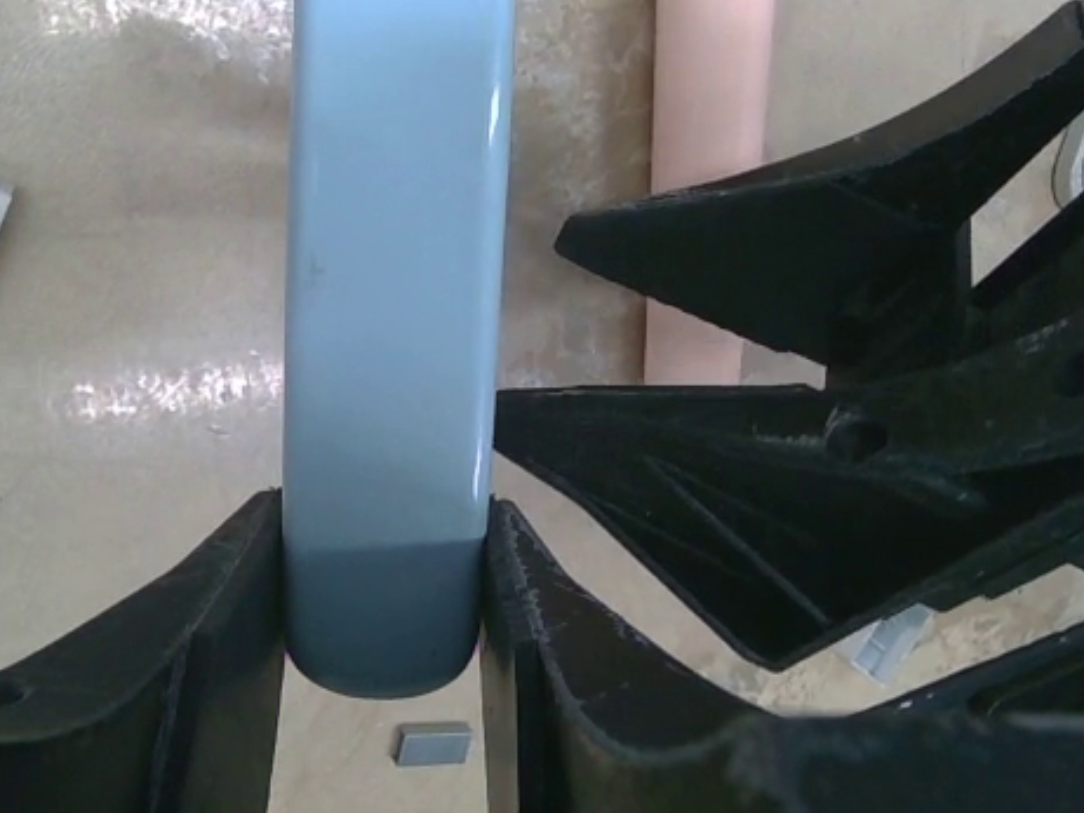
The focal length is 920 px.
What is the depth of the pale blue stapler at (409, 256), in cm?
11.4
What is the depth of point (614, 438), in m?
0.179
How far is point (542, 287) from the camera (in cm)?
29.6
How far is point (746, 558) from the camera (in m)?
0.182
